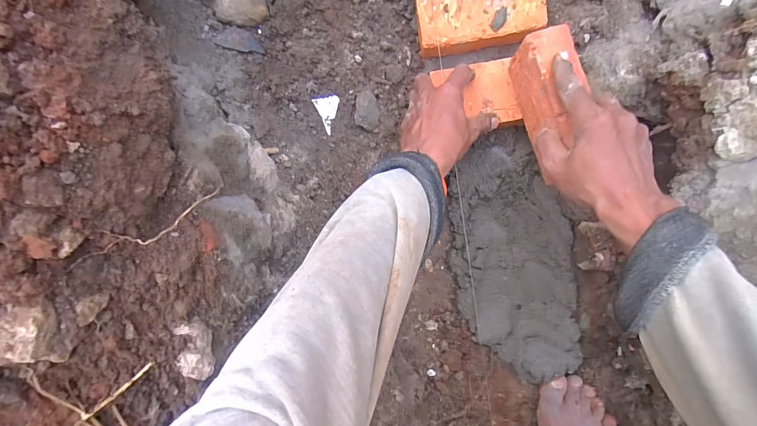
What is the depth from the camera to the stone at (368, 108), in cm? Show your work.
Opposite edges: (368, 90), (366, 130)
Real span across the view ~ 5.1 cm
Apparent span = sqrt((368 - 366)**2 + (130 - 90)**2) = 40 px
Focal length ~ 340 px
Depth = focal length * real span / apparent span = 340 * 5.1 / 40 = 43.3 cm
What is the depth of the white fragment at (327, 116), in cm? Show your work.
Opposite edges: (313, 98), (330, 135)
Real span across the view ~ 5.1 cm
Apparent span = sqrt((330 - 313)**2 + (135 - 98)**2) = 41 px
Depth = focal length * real span / apparent span = 340 * 5.1 / 41 = 42.3 cm
